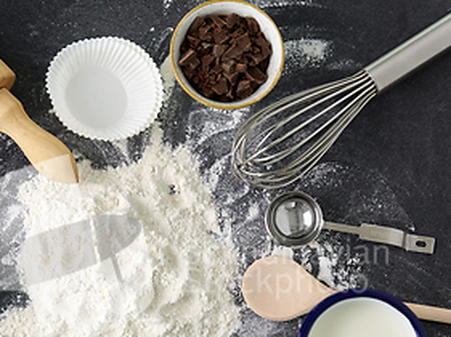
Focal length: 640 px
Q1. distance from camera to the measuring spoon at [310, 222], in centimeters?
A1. It's 41.5 centimeters away.

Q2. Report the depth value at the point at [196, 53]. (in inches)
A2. Looks like 15.6 inches.

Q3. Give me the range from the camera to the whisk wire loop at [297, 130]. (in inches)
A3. Depth: 16.4 inches.

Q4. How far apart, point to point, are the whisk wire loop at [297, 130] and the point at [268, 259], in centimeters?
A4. roughly 8.5 centimeters

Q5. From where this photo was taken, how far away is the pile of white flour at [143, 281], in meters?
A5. Estimated at 0.390 meters.

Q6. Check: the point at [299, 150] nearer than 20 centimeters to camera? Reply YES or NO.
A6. NO

